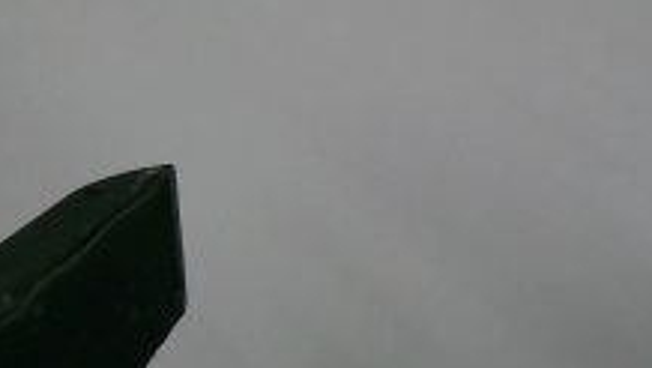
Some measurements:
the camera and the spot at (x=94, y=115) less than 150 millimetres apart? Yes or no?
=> no
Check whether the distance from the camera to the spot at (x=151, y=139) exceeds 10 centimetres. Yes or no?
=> yes
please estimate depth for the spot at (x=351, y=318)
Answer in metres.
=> approx. 0.187 metres
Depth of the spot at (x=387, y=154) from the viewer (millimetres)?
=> approx. 222 millimetres
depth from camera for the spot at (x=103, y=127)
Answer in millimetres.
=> approx. 255 millimetres
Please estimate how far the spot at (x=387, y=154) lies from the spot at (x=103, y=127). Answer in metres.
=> approx. 0.108 metres
